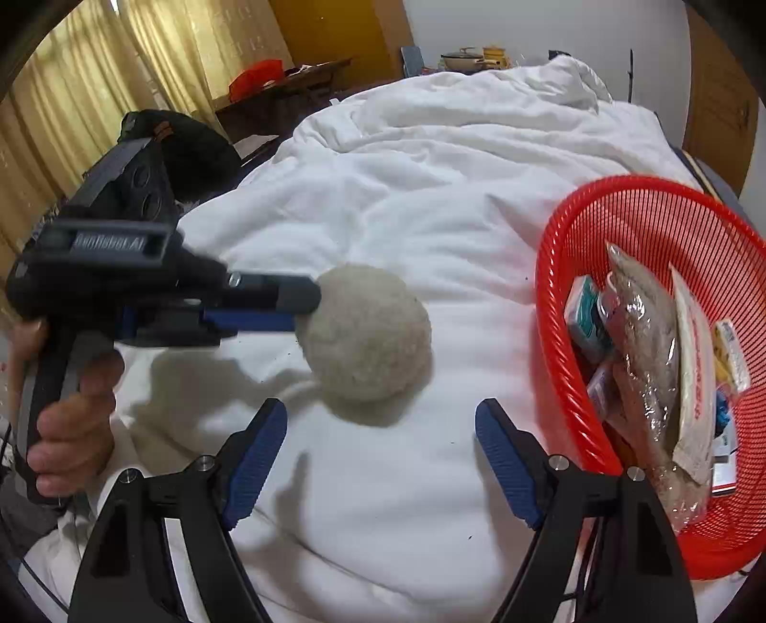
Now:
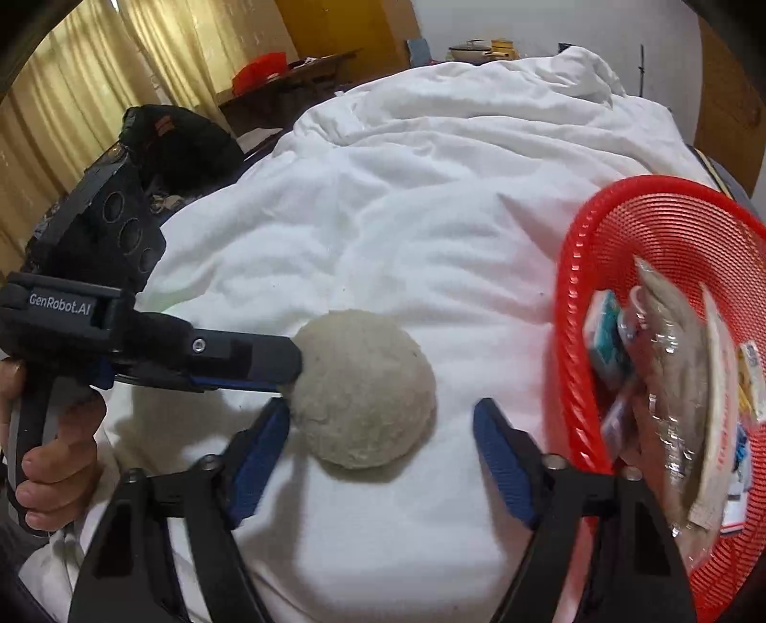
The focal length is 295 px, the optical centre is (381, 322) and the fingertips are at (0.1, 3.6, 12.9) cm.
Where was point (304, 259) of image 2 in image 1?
[316, 253]
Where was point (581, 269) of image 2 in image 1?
[559, 255]
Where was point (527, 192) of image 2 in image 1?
[515, 193]
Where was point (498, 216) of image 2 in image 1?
[488, 215]
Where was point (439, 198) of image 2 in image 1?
[435, 199]
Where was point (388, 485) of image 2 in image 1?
[388, 429]
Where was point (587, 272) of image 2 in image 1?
[565, 259]
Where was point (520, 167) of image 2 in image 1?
[508, 171]
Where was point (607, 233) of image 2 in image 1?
[585, 226]
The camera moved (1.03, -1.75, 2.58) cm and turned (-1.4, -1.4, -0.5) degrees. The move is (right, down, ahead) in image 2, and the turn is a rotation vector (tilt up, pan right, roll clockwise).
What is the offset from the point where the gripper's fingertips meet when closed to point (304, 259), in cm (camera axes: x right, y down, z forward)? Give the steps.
Match in image 1: (316, 253)
Lens distortion: small
Corrected for the turn = (316, 253) rotated by (1.4, 1.4, 0.5) degrees = (324, 245)
Shift in x = 324 − 304 = 20 px
Pixels from centre = 324 − 381 = -57 px
Depth = (focal length × move right − pixels from centre × move ahead) ÷ shift = (295 × 1.03 − (-57) × 2.58) ÷ 20 = (303.85 − (-147.06)) ÷ 20 = 450.91 ÷ 20 = 22.5 cm
Right of the camera ≈ -6.2 cm
Down from the camera ≈ -5.1 cm
From the fingertips = (right, down, depth) − fingertips = (-6.2, -5.1, 22.5) − (0.1, 3.6, 12.9) = (-6.3, -8.7, 9.6) cm
If I closed now, would that point be between the fingertips? no
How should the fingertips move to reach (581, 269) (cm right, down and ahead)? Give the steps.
Match in image 1: (559, 255)
Lens distortion: too large to triangulate
Depth ≈ 12.3 cm
Right of the camera ≈ 10.1 cm
Down from the camera ≈ -2.7 cm
From the fingertips = (right, down, depth) − fingertips = (10.1, -2.7, 12.3) − (0.1, 3.6, 12.9) = (10.0, -6.3, -0.6) cm
If I closed now, would that point be between the fingertips? no
